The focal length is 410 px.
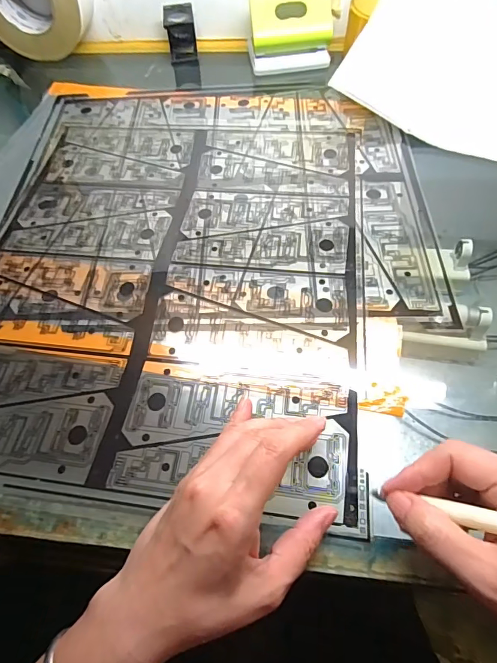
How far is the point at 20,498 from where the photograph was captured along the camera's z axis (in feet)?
0.873

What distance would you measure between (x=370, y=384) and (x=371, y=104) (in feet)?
1.072

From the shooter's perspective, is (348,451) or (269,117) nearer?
(348,451)

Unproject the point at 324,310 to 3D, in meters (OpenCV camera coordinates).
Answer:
(0.061, -0.017, 0.331)

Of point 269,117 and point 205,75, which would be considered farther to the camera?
point 205,75

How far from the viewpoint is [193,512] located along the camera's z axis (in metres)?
0.208

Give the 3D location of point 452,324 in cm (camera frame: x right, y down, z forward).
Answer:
(15.7, -0.5, 32.2)

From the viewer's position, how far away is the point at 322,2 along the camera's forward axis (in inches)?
19.92

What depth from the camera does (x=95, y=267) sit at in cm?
36.5

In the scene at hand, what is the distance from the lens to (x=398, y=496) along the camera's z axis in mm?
228

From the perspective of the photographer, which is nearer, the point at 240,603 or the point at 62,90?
the point at 240,603

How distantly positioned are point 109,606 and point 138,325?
0.190 meters

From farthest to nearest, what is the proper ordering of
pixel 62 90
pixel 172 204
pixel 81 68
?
pixel 81 68 > pixel 62 90 > pixel 172 204

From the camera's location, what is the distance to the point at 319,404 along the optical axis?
11.40 inches

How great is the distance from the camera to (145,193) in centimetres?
41.6

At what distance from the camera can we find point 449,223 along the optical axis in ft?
1.976

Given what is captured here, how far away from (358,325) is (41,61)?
605 mm

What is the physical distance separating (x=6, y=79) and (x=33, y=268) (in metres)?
0.450

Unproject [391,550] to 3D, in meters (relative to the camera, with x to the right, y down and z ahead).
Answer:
(0.084, 0.130, 0.246)

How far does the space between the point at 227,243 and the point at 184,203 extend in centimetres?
7.1

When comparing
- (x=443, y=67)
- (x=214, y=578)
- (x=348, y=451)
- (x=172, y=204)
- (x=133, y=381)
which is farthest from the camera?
(x=443, y=67)

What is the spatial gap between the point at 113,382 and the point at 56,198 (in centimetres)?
23.1

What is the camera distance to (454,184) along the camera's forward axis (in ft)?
1.882
